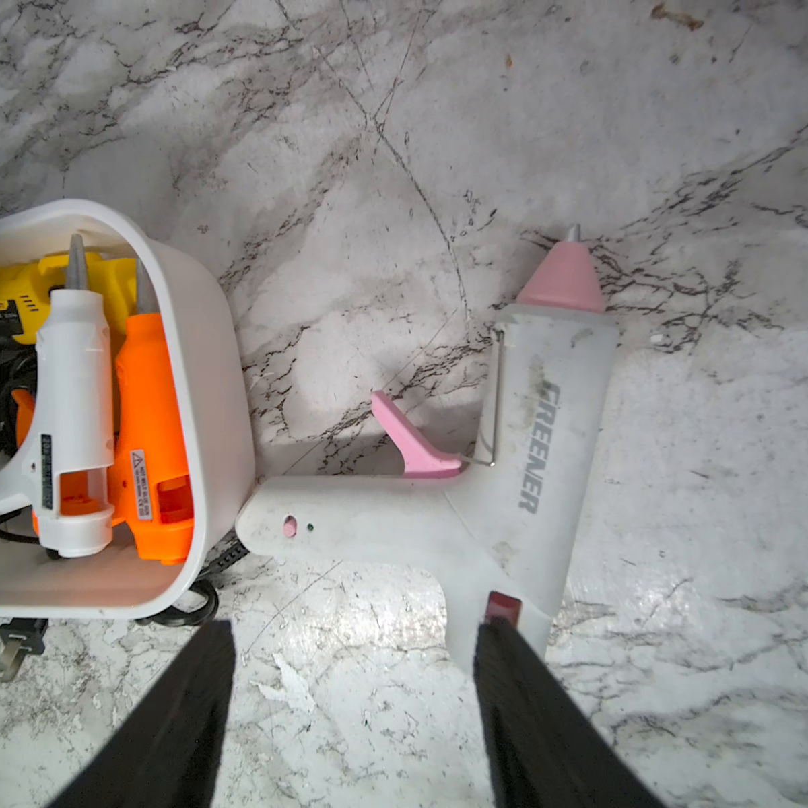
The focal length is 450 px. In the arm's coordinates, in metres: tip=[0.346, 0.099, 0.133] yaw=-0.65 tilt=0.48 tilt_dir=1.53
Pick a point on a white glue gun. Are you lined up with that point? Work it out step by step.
White glue gun: pixel (481, 523)
Spot straight below the gripper: (424, 512)
Gap right in the image ≈ 0.022 m
Gap up in the image ≈ 0.001 m
Image right, in the arm's axes = (cos(yaw), sin(yaw)) = (cos(-0.65), sin(-0.65)) = (0.796, -0.605)
Image up, in the arm's axes = (-sin(yaw), cos(yaw)) = (0.605, 0.796)
Move = gap right × image right + gap up × image up = 0.022 × (0.796, -0.605) + 0.001 × (0.605, 0.796) = (0.018, -0.013) m
New position = tip + move = (0.346, 0.099) + (0.018, -0.013) = (0.364, 0.086) m
Distance to move = √(0.018² + (-0.013)²) = 0.022 m
Lined up (within 0.02 m)? 0.022 ≥ 0.02, so no
